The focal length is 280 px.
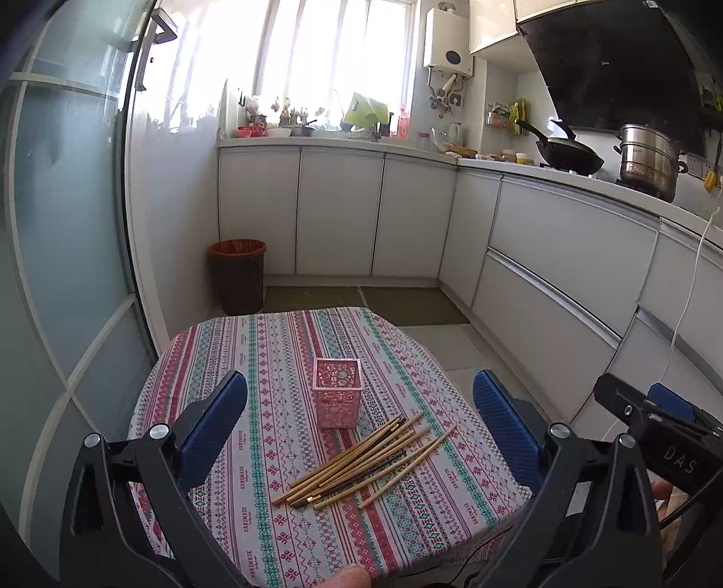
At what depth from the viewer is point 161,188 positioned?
0.62m

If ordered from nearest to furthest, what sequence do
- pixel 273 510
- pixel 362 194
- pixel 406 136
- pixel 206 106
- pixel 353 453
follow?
pixel 273 510 < pixel 353 453 < pixel 206 106 < pixel 362 194 < pixel 406 136

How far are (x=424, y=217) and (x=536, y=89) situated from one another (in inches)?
48.37

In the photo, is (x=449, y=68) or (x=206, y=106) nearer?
(x=206, y=106)

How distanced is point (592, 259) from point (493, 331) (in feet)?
1.89

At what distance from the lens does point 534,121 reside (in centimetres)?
123.9

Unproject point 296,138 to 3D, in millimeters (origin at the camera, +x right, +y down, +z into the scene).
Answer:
(-299, -722, 1111)

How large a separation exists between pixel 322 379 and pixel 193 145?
0.94 metres

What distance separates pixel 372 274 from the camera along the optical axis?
5.026 ft

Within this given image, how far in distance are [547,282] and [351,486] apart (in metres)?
0.85

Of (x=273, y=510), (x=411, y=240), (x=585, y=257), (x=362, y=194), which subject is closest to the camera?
(x=273, y=510)

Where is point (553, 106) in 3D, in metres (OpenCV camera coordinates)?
(1.130, -1.113, 1.056)

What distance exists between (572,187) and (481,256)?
0.57 m

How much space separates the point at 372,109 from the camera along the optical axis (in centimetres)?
132.5

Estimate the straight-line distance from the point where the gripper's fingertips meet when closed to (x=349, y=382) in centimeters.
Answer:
36.7

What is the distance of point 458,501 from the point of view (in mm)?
317

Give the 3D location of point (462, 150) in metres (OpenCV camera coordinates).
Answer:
(0.608, -0.873, 1.433)

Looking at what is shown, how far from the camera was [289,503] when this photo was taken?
0.30 metres

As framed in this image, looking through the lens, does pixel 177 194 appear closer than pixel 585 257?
No

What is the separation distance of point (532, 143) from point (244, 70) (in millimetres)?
1810

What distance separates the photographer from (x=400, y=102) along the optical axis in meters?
1.64

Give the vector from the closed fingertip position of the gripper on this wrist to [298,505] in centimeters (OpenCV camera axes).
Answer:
(-8.7, 25.8, 17.0)

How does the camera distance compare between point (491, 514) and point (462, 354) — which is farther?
point (462, 354)

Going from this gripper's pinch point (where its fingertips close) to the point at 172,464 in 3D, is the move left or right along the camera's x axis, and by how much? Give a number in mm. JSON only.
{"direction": "left", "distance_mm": 55}

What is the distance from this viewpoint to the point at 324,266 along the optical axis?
57.30 inches

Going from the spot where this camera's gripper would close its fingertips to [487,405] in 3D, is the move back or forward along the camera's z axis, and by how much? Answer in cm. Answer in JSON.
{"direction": "back", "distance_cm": 3.2}

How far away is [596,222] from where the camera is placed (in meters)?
0.57
